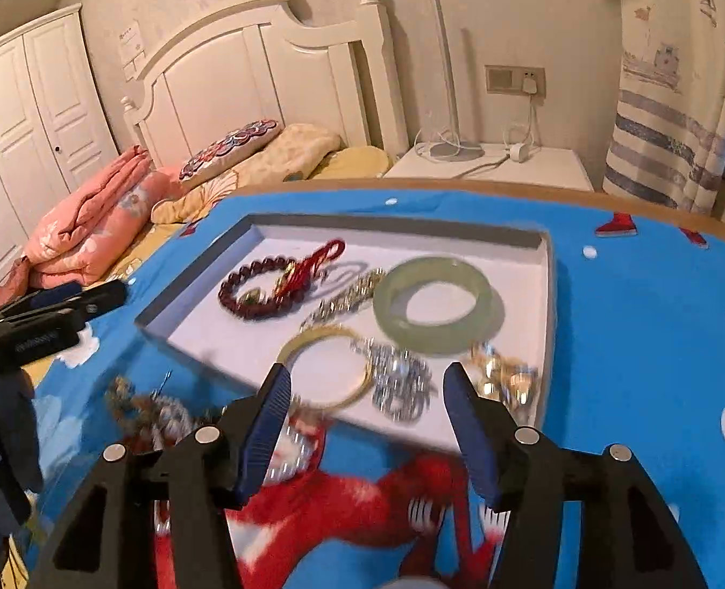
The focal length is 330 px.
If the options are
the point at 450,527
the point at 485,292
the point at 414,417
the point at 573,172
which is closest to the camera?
the point at 450,527

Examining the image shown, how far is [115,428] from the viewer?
189mm

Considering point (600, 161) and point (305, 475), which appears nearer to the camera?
point (305, 475)

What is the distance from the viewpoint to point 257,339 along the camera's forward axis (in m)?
0.23

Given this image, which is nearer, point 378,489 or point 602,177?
point 378,489

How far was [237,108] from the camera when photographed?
3.598 ft

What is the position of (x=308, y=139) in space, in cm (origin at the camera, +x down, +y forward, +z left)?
(-48.4, 94.8, 17.0)

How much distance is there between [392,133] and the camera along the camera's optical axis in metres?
0.94

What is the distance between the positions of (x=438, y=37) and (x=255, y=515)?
106.1cm

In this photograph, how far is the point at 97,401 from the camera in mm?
211

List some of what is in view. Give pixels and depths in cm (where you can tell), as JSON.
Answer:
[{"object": "silver pin", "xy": [348, 300], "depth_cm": 23.7}, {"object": "silver pearl brooch", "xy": [399, 376], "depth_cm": 17.3}, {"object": "red bead bracelet", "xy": [262, 290]}, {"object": "white tray", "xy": [397, 228], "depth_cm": 26.9}, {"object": "gold bangle", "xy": [327, 370]}, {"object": "nightstand", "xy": [494, 166], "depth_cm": 72.6}]

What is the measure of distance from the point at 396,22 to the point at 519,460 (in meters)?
1.07

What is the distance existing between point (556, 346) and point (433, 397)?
3.30 inches

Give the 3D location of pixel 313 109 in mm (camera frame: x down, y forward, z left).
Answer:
(-629, 998, 169)

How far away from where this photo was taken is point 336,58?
0.83 metres

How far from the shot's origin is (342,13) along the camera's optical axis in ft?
2.48

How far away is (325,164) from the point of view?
0.94 meters

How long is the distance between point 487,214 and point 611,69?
81.8 centimetres
